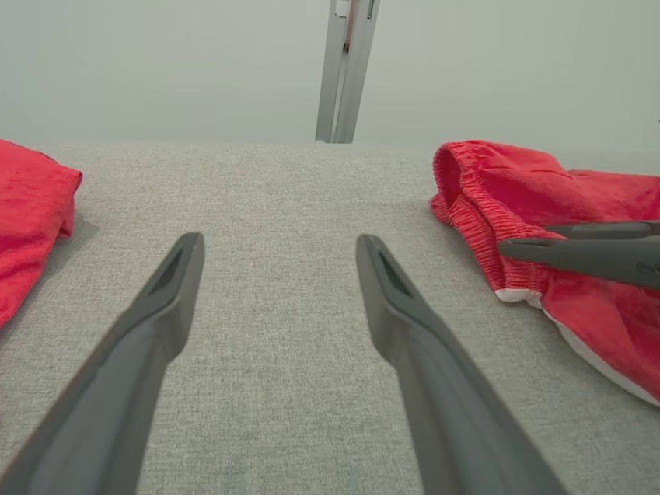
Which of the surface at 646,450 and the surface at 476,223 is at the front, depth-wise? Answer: The surface at 646,450.
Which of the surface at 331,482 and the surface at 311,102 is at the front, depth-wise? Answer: The surface at 331,482.
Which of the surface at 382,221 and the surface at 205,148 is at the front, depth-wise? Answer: The surface at 382,221.
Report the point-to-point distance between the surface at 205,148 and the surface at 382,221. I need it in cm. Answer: 22 cm.
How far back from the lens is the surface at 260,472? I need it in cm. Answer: 17 cm.
